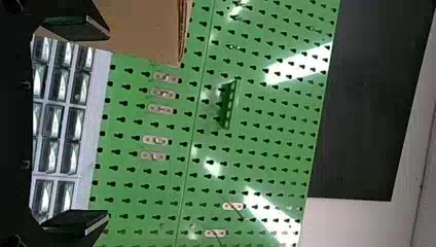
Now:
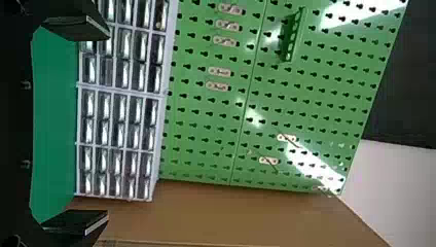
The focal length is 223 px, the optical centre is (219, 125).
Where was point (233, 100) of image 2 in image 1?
[172, 169]
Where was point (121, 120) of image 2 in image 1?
hidden
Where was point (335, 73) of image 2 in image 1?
[275, 137]
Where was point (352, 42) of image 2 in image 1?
[286, 108]
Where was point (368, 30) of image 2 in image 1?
[299, 96]
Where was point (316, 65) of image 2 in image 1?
[256, 130]
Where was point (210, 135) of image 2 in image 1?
[146, 210]
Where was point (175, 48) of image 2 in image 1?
[104, 117]
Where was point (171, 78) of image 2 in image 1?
[99, 149]
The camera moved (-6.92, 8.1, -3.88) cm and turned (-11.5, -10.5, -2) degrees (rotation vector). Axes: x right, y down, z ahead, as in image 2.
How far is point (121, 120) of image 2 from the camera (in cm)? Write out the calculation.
In image 1: hidden, so can't triangulate
Depth by eye ≈ 62.5 cm
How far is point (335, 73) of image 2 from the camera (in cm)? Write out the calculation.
In image 1: (275, 137)
Lens distortion: small
With the camera's turn undone = (275, 137) rotated by (11.5, 10.5, 2) degrees = (322, 94)
Disparity in y = 94 - 73 = 21 px
Pixels from centre = 94 - 125 = -31 px
Depth = (focal length · move down - pixels from centre · move ahead) / disparity = (223 · 8.1 - (-31) · (-3.88)) / 21 = (1806.3 - 120.28) / 21 = 1686.02 / 21 = 80.3 cm
